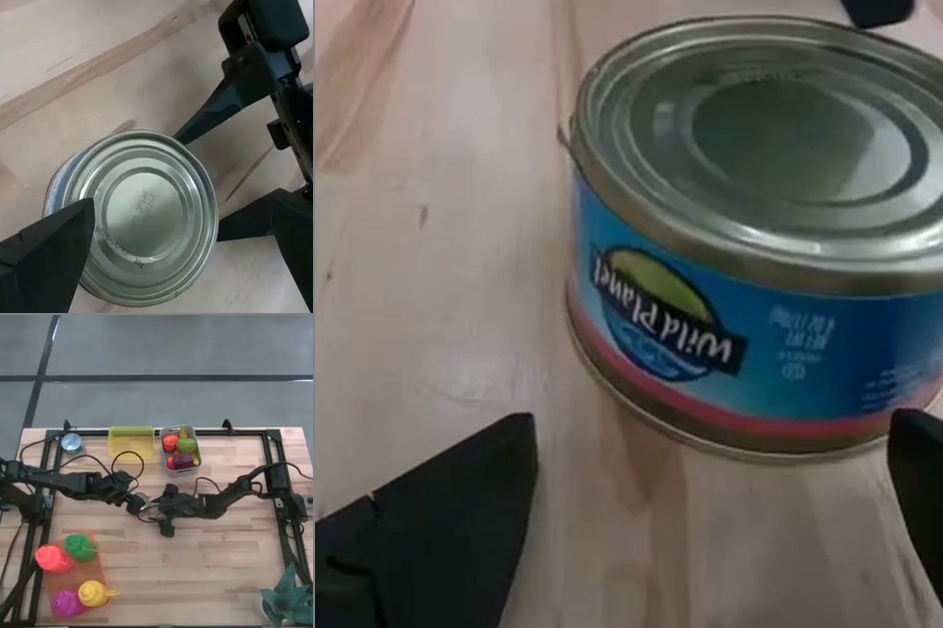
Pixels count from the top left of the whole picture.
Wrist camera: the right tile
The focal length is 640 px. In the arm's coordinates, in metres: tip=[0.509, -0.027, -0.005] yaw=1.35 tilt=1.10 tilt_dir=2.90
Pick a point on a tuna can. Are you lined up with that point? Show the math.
Tuna can: pixel (798, 226)
Going straight down, the gripper lands at: (729, 447)
Gap right in the image ≈ 0.007 m
Gap up in the image ≈ 0.015 m
Image right, in the arm's axes = (cos(yaw), sin(yaw)) = (cos(1.35), sin(1.35)) = (0.219, 0.976)
Image up, in the arm's axes = (-sin(yaw), cos(yaw)) = (-0.976, 0.219)
Move = gap right × image right + gap up × image up = 0.007 × (0.219, 0.976) + 0.015 × (-0.976, 0.219) = (-0.013, 0.010) m
Target = tip + move = (0.509, -0.027) + (-0.013, 0.010) = (0.496, -0.017) m
Distance to move = √((-0.013)² + 0.010²) = 0.016 m
Lined up (within 0.02 m)? 0.016 < 0.02, so yes
